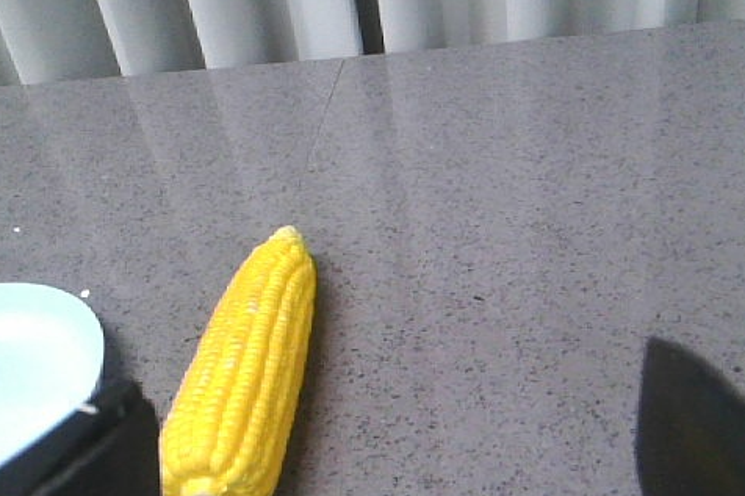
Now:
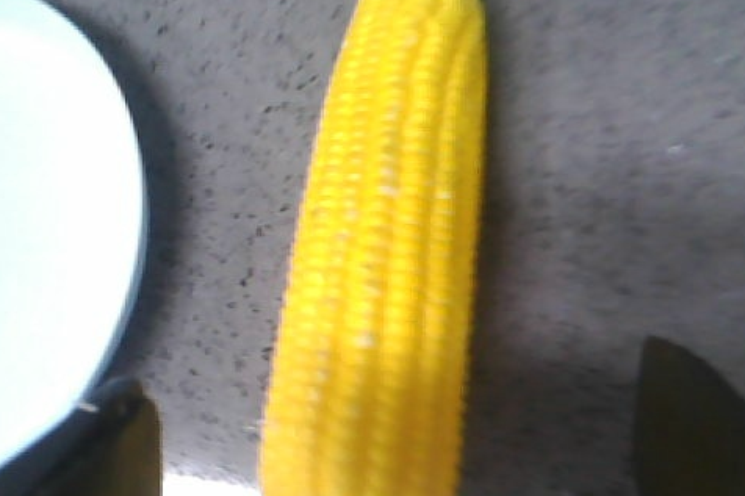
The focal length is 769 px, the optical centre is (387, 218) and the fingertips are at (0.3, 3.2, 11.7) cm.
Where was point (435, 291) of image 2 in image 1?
[273, 355]
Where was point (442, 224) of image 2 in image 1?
[280, 329]
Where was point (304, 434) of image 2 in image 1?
[190, 406]
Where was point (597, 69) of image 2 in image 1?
[381, 303]
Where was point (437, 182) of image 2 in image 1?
[279, 313]
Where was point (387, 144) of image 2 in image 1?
[252, 294]
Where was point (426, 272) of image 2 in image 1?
[269, 346]
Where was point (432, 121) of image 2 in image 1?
[280, 290]
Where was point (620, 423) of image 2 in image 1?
[391, 460]
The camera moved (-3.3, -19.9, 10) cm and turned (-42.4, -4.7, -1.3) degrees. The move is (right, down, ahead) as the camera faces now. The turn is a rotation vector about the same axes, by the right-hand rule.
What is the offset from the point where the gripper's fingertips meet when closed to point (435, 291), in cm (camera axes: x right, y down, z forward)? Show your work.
Same point in image 1: (273, 355)
Lens distortion: small
Without the rotation = (273, 355) rotated by (42.4, 4.7, 1.3) degrees = (331, -269)
Parallax in y = -269 - 291 = -560 px
Pixels from centre = -269 - 218 = -487 px
Depth = (focal length * move down - pixels from centre * move ahead) / parallax = (769 * (-19.9) - (-487) * 10) / (-560) = (-15303.1 - (-4870)) / (-560) = -10433.1 / (-560) = 18.6 cm
Right of the camera = (x - centre x) * depth / focal length = (435 - 387) * 18.6 / 769 = 1.2 cm
Down from the camera = (y - centre y) * depth / focal length = (291 - 218) * 18.6 / 769 = 1.8 cm
From the fingertips = (right, down, depth) - fingertips = (1.2, 1.8, 18.6) - (0.3, 3.2, 11.7) = (0.9, -1.4, 6.9) cm
Is that point where the fingertips would close? no
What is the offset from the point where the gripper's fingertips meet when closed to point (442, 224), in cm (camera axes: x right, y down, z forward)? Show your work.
Same point in image 1: (280, 329)
Lens distortion: small
Without the rotation = (280, 329) rotated by (42.4, 4.7, 1.3) degrees = (337, -305)
Parallax in y = -305 - 224 = -529 px
Pixels from centre = -305 - 218 = -523 px
Depth = (focal length * move down - pixels from centre * move ahead) / parallax = (769 * (-19.9) - (-523) * 10) / (-529) = (-15303.1 - (-5230)) / (-529) = -10073.1 / (-529) = 19.0 cm
Right of the camera = (x - centre x) * depth / focal length = (442 - 387) * 19.0 / 769 = 1.4 cm
Down from the camera = (y - centre y) * depth / focal length = (224 - 218) * 19.0 / 769 = 0.1 cm
From the fingertips = (right, down, depth) - fingertips = (1.4, 0.1, 19.0) - (0.3, 3.2, 11.7) = (1.1, -3.1, 7.3) cm
Is that point where the fingertips would close? no
